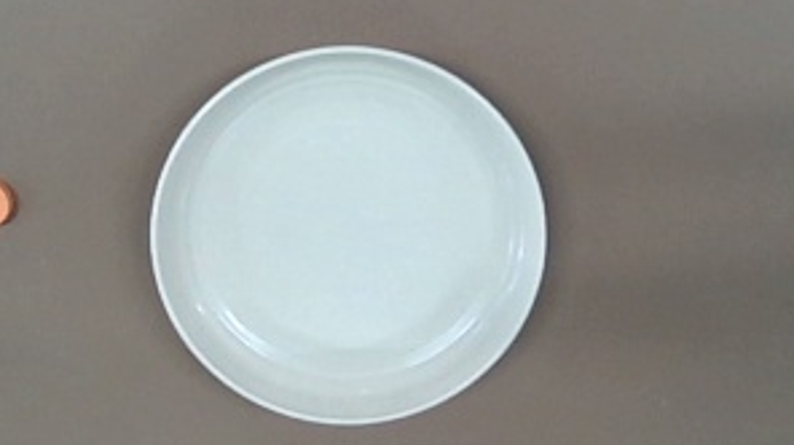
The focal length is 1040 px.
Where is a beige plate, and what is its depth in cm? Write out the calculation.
Position in the image: (352, 231)
Opposite edges: (148, 235), (548, 235)
Apparent span = 548 - 148 = 400 px
Actual span ≈ 20.0 cm
Distance = focal length × actual span / apparent span = 1040 × 20.0 / 400 = 52.0 cm
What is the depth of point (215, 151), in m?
0.523
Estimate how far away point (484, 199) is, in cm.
53.3
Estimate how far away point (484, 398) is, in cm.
57.2
